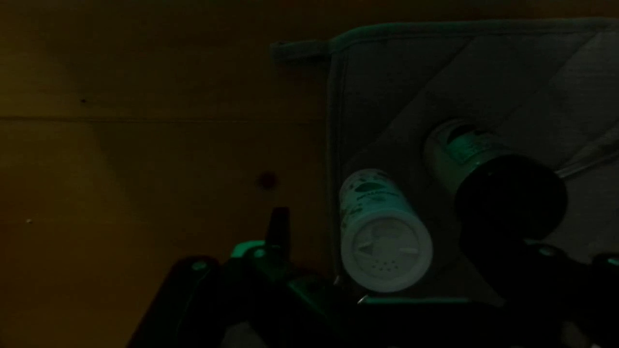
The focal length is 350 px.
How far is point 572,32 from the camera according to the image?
218 mm

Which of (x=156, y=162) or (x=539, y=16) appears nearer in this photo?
(x=539, y=16)

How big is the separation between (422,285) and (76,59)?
29.3cm

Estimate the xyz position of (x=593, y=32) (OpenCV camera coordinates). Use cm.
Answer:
(17.2, -8.8, 21.7)

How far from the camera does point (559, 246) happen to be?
25.4cm

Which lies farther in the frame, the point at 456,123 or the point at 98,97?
the point at 98,97

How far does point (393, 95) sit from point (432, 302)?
16.3cm

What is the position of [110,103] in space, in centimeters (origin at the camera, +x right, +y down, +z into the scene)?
(-14.0, -5.1, 24.7)

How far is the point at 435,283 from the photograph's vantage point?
26.6 cm

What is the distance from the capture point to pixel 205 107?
0.24 m

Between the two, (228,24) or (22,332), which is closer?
(228,24)

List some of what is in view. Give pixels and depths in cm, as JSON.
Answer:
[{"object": "dark-lidded jar", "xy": [513, 196], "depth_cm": 15.9}, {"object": "white container", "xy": [387, 252], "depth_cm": 16.3}, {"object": "grey mat", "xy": [411, 82], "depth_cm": 23.0}]

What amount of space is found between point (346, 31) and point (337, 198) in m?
0.11

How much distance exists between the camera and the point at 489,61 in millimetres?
224

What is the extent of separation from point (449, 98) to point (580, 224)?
5.18 inches

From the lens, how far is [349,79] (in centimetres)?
23.0

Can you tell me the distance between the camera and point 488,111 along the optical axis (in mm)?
233

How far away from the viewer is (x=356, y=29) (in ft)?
0.73
